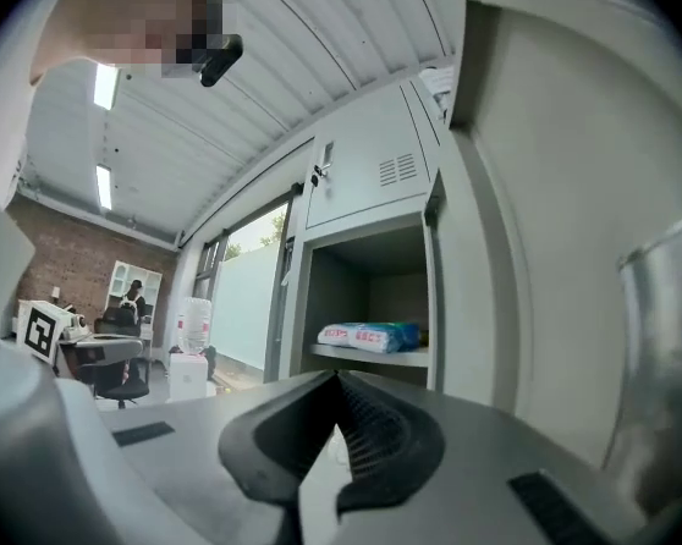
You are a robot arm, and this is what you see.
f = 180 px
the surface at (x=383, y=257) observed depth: 459 millimetres
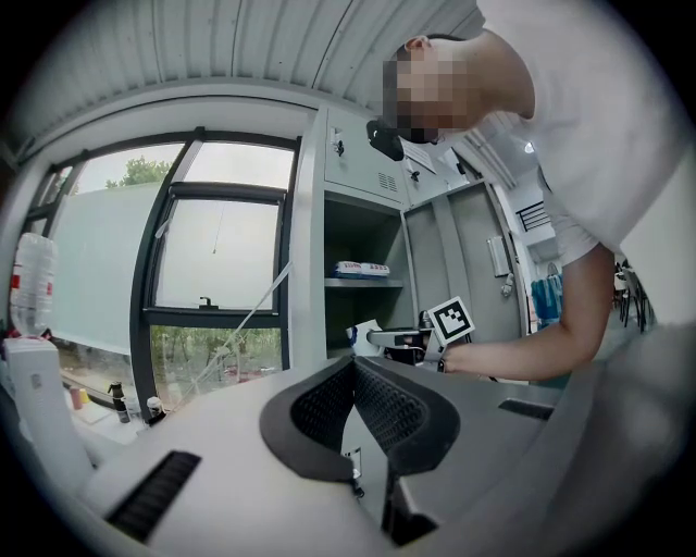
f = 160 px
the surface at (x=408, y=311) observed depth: 451 millimetres
